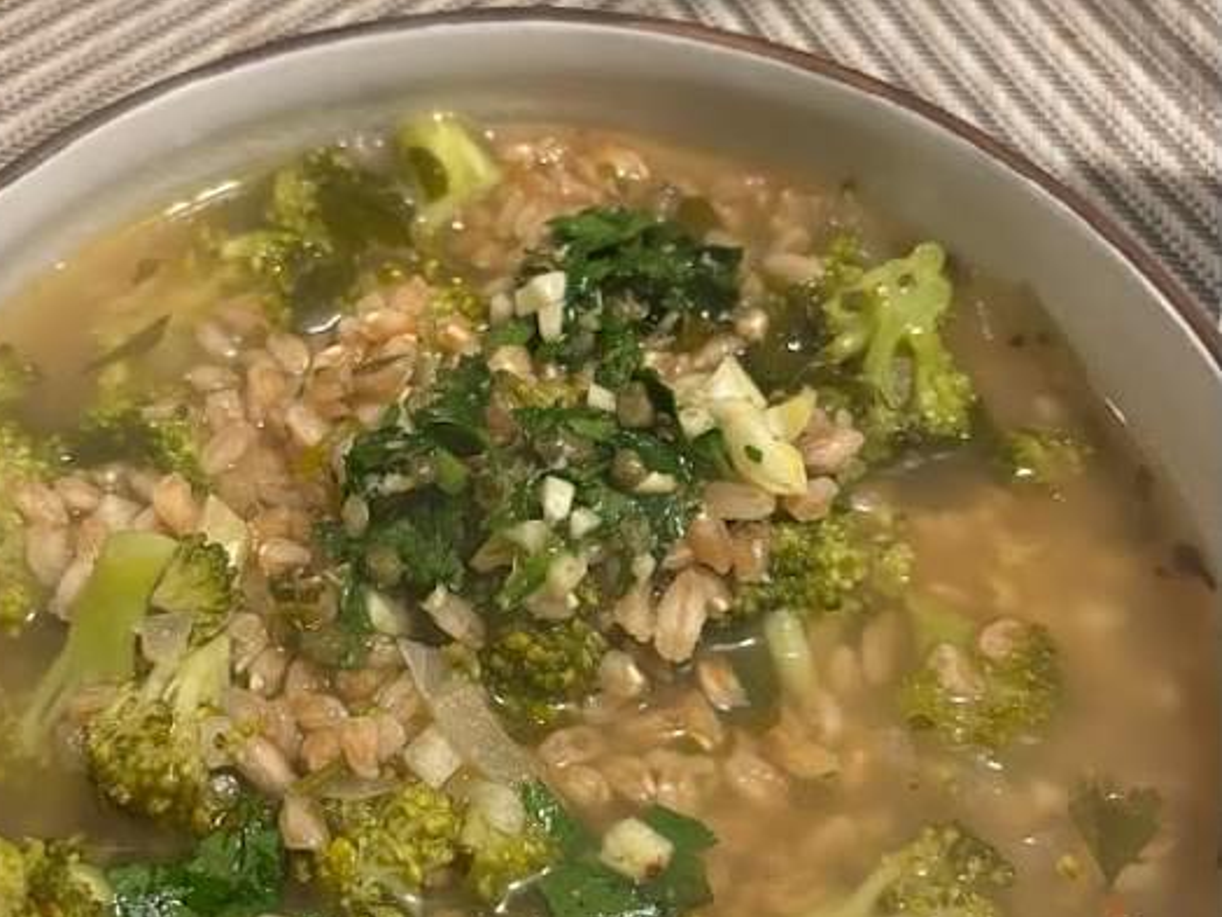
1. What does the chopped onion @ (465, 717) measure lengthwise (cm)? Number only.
2.0
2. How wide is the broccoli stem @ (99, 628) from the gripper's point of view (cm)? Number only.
0.8
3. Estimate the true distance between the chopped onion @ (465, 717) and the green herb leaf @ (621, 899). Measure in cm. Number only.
2.7
